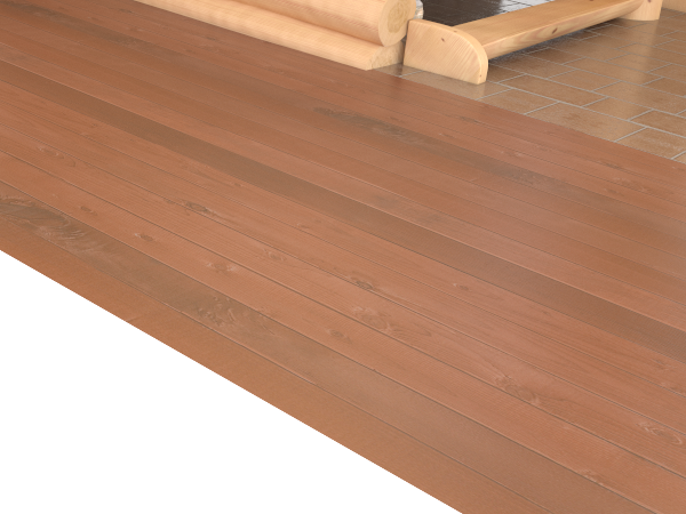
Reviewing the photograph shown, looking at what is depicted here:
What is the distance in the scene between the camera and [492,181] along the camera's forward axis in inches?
174

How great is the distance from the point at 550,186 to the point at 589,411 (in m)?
1.80

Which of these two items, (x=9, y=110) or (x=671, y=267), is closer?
(x=671, y=267)

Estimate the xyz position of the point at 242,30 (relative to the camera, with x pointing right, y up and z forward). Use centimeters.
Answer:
(-63, 143, 637)

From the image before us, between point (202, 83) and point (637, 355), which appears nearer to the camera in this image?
point (637, 355)

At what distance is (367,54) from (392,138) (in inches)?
50.0

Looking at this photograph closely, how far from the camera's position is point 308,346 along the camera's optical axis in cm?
295

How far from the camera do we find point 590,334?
10.6 ft

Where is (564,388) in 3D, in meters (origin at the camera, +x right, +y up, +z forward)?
(0.63, -0.38, 2.90)

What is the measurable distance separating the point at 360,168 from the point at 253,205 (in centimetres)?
68

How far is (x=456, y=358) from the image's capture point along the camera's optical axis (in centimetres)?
299

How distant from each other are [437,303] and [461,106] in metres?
2.35

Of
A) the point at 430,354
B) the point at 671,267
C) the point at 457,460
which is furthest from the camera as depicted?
the point at 671,267

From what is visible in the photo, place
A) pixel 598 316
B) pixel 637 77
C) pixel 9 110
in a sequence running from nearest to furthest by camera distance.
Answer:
pixel 598 316
pixel 9 110
pixel 637 77

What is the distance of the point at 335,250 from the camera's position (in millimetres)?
3580

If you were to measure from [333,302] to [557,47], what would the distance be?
14.4 ft

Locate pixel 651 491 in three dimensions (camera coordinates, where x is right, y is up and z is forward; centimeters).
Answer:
(75, -58, 251)

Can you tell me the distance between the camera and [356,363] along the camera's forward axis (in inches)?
114

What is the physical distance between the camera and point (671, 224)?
4.18 metres

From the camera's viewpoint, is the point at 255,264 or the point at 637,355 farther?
the point at 255,264

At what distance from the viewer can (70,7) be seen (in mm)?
6534

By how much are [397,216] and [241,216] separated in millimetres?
610

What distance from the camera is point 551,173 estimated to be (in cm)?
460
